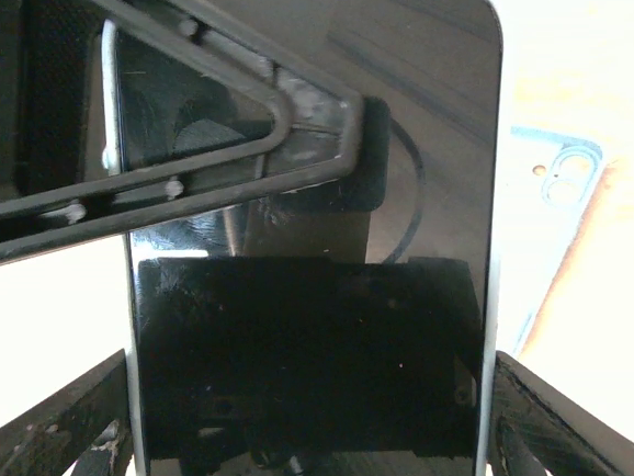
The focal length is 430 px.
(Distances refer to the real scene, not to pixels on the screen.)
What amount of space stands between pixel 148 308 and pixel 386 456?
0.182ft

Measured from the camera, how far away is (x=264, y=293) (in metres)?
0.081

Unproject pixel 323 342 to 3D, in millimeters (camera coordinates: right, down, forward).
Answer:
(1, 20, 83)

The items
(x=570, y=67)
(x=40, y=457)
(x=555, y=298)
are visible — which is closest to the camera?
(x=40, y=457)

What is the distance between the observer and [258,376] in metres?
0.084

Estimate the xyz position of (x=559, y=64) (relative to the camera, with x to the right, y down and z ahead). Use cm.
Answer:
(15.9, -11.4, 28.3)

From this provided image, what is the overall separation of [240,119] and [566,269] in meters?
0.228

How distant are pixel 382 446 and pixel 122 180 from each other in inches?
2.79

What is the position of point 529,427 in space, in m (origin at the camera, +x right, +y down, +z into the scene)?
(0.036, 0.032, 0.075)

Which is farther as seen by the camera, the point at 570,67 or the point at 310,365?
the point at 570,67

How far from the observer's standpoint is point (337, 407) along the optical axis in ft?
0.281

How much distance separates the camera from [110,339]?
0.374 m

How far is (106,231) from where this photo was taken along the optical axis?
0.073 meters

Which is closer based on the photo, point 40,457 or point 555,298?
point 40,457

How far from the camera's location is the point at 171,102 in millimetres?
75

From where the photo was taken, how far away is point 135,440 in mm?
86

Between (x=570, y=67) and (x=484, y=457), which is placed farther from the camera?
(x=570, y=67)

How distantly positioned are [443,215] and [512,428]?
41mm

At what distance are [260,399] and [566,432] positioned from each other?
52mm

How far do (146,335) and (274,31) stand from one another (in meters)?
0.061

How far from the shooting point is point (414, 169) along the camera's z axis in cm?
7.9

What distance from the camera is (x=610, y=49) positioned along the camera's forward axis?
272mm

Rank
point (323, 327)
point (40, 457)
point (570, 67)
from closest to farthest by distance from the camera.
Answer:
1. point (40, 457)
2. point (323, 327)
3. point (570, 67)
